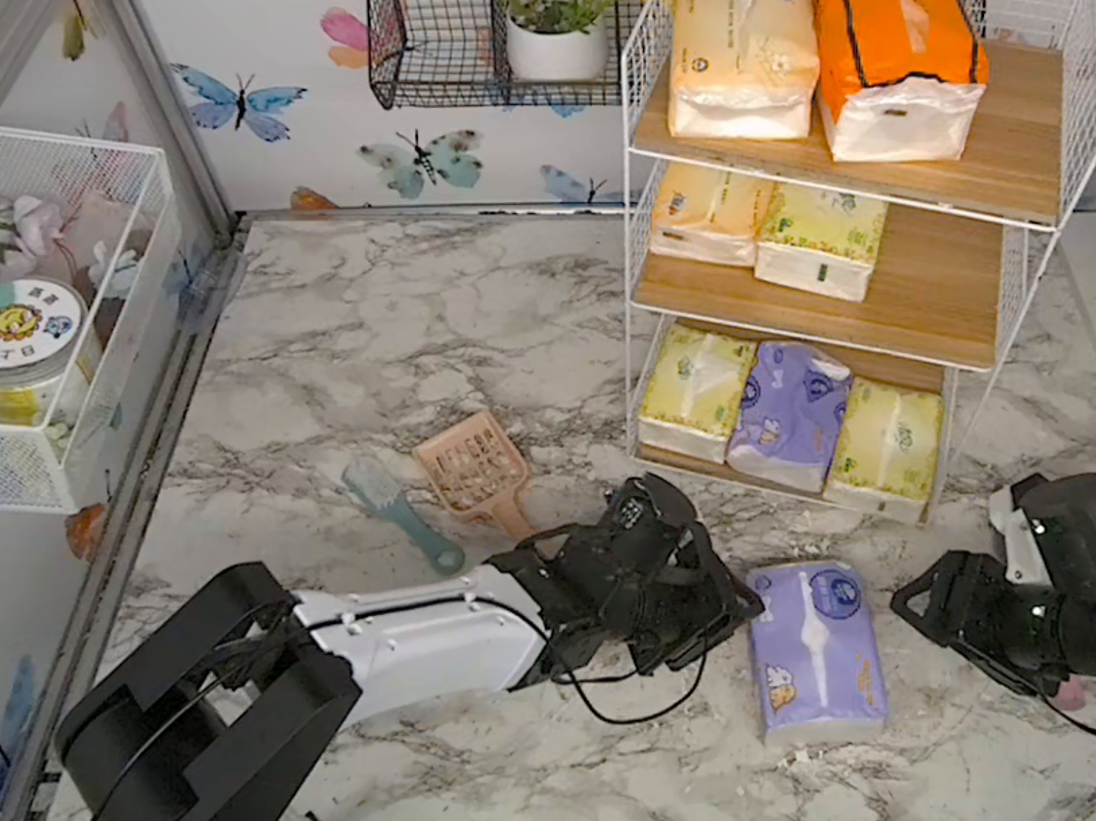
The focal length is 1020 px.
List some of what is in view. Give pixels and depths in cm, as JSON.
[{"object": "orange tissue pack", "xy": [899, 66], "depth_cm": 65.3}, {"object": "yellow green tissue pack", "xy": [808, 239], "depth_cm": 79.8}, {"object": "artificial pink rose stem", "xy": [22, 228], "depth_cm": 76.6}, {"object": "round green lidded jar", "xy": [12, 340], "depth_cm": 65.9}, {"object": "yellow tissue pack", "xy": [694, 391], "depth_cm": 100.0}, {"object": "yellow tissue pack", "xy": [890, 440], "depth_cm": 96.6}]
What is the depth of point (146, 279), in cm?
74.8
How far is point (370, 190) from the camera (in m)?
1.25
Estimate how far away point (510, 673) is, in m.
0.62
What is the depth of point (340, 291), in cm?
116.4
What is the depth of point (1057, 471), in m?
1.01
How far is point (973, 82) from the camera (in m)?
0.65
